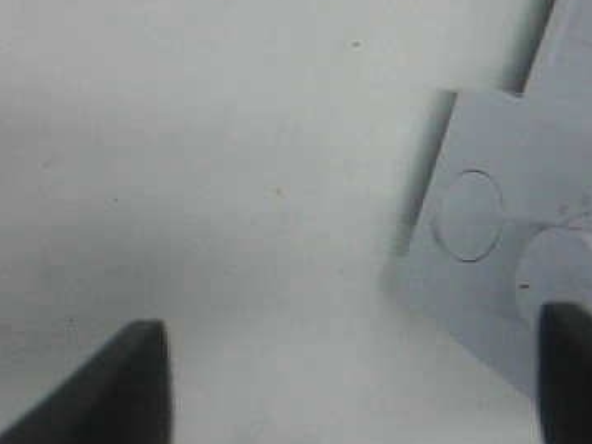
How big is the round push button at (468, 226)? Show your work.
True size: about 3.5 cm
Endpoints: (468, 173), (468, 262)
Apparent size = 262 - 173 = 89 px
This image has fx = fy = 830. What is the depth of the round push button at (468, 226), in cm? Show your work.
Depth = focal length * true size / apparent size = 830 * 3.5 / 89 = 32.6 cm
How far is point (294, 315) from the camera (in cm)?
35.1
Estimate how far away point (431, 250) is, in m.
0.333
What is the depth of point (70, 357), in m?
0.304
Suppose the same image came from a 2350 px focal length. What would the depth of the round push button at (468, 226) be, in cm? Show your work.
Depth = focal length * true size / apparent size = 2350 * 3.5 / 89 = 92.4 cm
